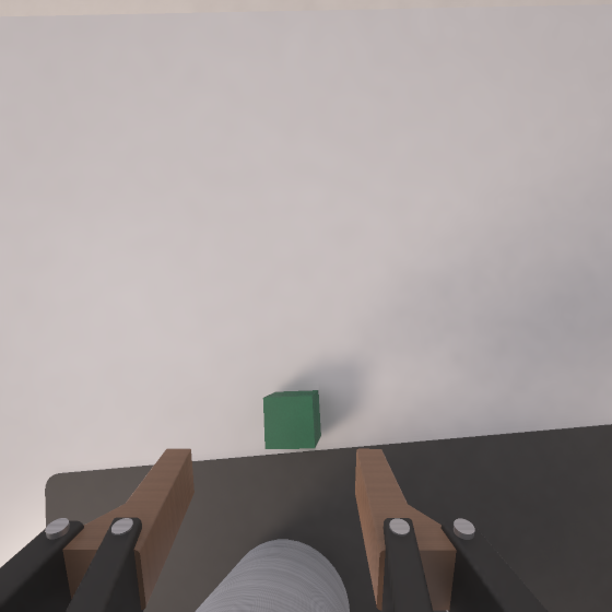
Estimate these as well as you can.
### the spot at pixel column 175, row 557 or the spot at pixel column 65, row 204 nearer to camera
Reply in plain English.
Going with the spot at pixel column 175, row 557.

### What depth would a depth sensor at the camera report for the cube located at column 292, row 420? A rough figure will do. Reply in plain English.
It's roughly 16 cm from the lens.

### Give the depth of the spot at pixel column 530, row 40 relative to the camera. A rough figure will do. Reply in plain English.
Depth: 19 cm.

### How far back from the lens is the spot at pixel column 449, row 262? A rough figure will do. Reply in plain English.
Around 18 cm.

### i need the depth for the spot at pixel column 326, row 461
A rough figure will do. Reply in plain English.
18 cm from the camera.

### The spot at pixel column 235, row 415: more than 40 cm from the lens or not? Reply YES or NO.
NO.

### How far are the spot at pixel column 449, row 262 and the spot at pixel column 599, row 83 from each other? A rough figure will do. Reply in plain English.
Approximately 12 cm.

